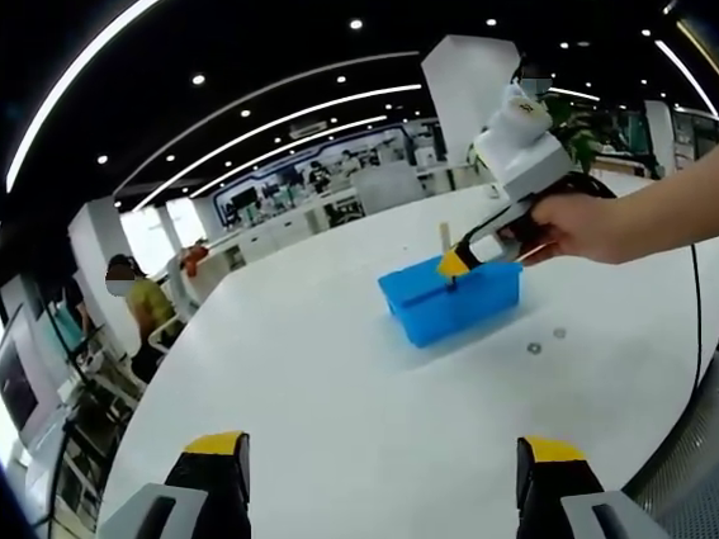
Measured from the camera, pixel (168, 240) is 451.1 cm away.
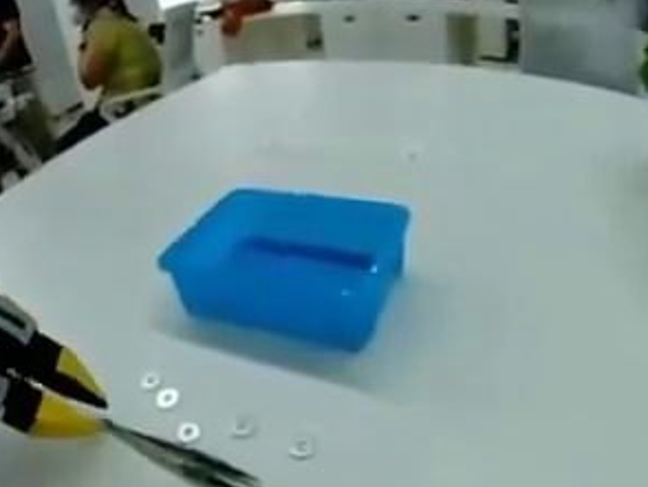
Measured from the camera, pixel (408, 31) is 252.0 cm away.
